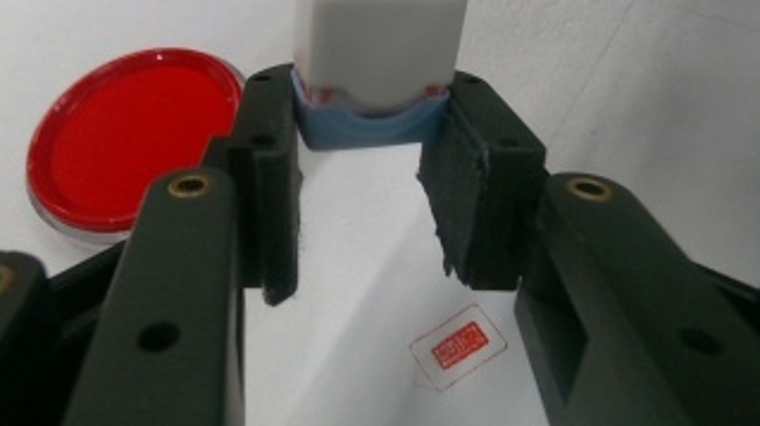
The small red-marked label at (465, 341), length end to end, in millimeters? -> 24 mm
